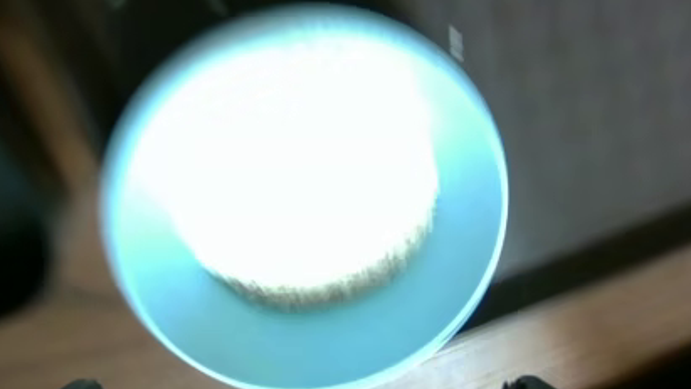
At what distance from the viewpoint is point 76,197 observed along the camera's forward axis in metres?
0.190

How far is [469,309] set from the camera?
0.579 ft

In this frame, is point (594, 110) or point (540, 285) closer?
point (594, 110)

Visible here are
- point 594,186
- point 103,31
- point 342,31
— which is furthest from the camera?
point 594,186

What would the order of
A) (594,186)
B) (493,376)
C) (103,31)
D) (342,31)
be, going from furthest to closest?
(493,376) > (594,186) > (103,31) > (342,31)

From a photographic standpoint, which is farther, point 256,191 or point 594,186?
point 594,186

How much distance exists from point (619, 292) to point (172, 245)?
0.636 ft

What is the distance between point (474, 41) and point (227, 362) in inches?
5.56

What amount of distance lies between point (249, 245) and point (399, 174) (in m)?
0.060

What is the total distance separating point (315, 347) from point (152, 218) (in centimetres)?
7.3

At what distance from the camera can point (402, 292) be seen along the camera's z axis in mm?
201

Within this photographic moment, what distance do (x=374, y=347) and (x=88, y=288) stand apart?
110 millimetres

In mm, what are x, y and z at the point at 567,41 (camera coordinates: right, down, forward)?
(81, -56, 208)

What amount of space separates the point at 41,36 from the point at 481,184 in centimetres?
15.0

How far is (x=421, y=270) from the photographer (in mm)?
200

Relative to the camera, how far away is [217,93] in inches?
6.96

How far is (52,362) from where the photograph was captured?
0.682ft

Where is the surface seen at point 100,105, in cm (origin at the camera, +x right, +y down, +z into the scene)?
(-8.4, -3.0, 18.2)

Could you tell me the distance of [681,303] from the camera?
25.8cm

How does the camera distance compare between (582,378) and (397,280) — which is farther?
(582,378)

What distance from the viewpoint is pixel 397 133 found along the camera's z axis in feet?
0.627

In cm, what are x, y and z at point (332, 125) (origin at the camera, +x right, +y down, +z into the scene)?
(-0.5, -2.3, 18.6)

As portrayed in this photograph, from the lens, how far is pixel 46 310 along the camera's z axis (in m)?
0.201
